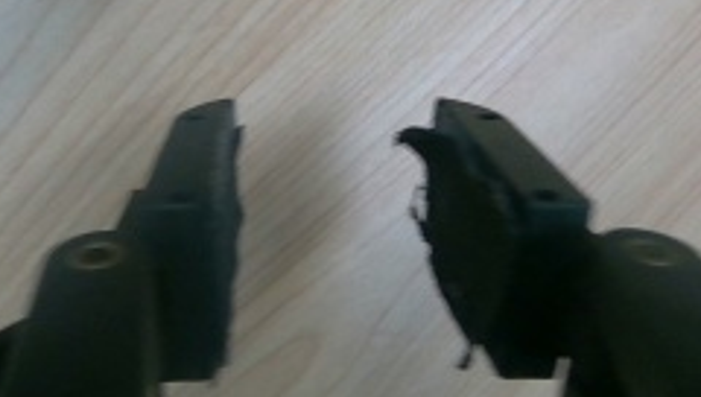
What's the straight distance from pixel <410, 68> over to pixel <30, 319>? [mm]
97
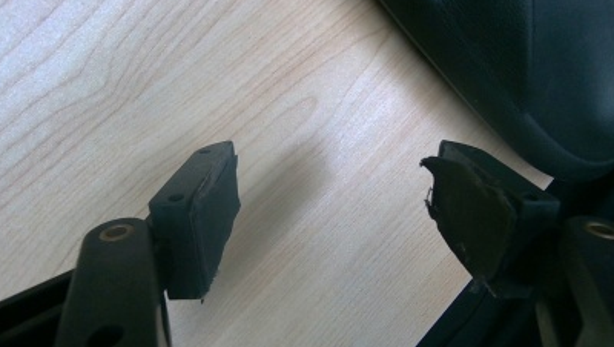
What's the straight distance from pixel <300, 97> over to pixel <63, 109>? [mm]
88
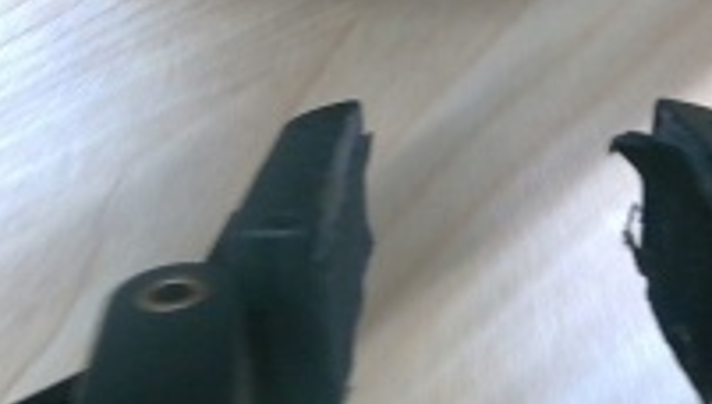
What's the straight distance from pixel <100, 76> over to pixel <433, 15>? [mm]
67
